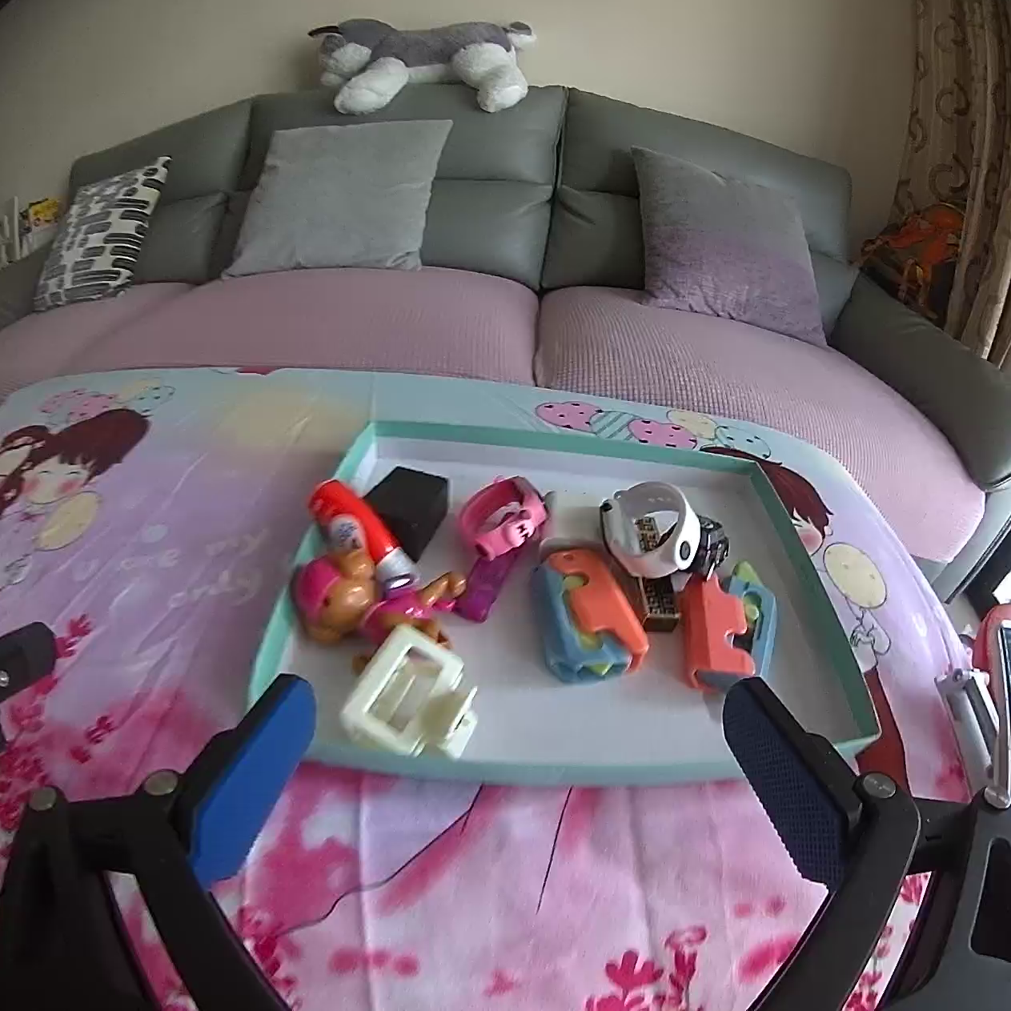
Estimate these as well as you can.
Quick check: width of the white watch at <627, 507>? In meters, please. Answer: 0.049
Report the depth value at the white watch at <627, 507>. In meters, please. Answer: 0.261
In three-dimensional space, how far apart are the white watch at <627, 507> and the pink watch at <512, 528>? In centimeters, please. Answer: 6.3
